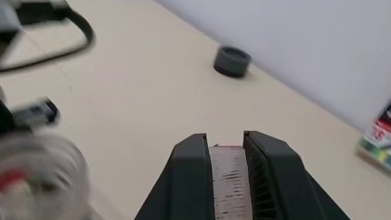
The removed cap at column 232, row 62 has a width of 6.1 cm.
